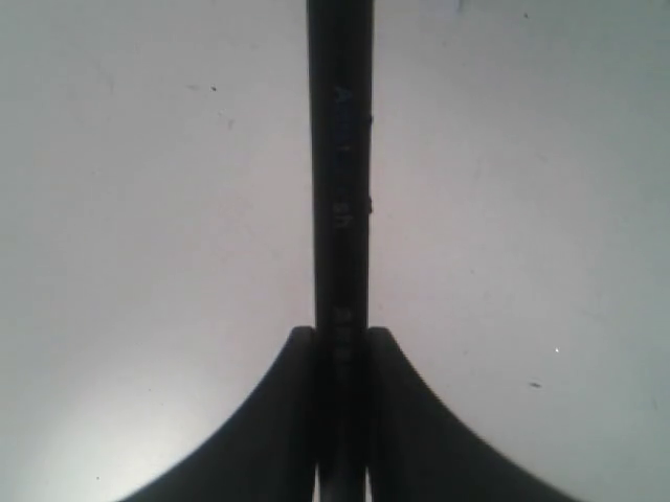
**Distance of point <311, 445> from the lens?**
0.070 m

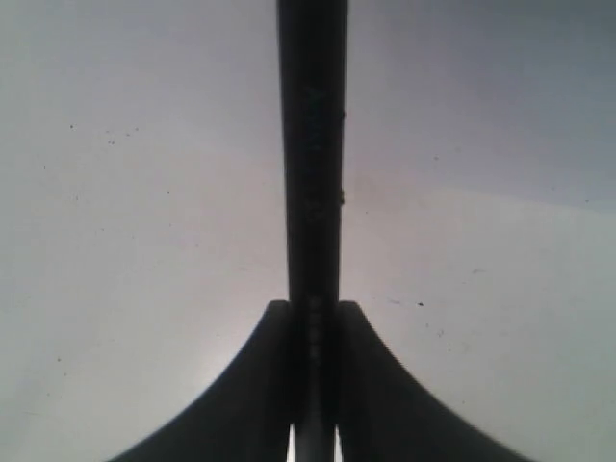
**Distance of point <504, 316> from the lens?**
0.154 m

